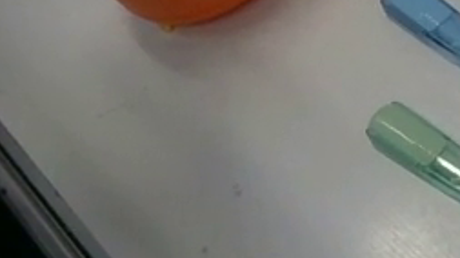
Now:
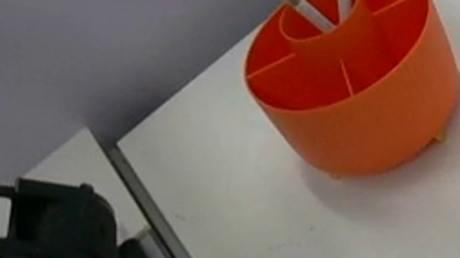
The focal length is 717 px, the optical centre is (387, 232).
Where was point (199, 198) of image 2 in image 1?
[14, 67]
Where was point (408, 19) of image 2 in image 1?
out of view
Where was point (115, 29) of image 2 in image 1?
out of view
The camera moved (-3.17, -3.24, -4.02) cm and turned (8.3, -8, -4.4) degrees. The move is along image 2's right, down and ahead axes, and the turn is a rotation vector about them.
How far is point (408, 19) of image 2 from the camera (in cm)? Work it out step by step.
Match in image 1: out of view, so can't triangulate
Estimated depth ≈ 51.1 cm
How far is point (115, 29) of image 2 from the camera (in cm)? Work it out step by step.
Match in image 1: out of view, so can't triangulate
Estimated depth ≈ 70.0 cm
